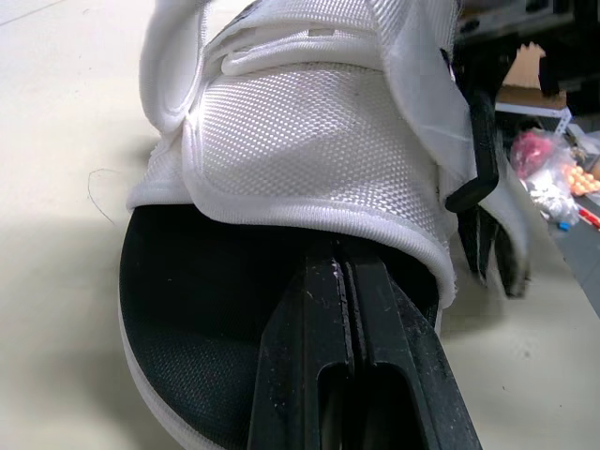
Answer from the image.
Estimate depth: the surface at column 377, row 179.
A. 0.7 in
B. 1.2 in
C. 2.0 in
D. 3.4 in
D.
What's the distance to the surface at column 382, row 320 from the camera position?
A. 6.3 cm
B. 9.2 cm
A.
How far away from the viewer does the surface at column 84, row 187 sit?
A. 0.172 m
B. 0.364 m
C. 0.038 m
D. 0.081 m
A.
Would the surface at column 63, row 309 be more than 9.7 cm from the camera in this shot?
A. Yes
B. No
A.
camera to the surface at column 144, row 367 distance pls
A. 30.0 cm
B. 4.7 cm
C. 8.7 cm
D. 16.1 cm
C.
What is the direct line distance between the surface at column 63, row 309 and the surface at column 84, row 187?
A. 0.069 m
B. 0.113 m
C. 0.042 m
A.
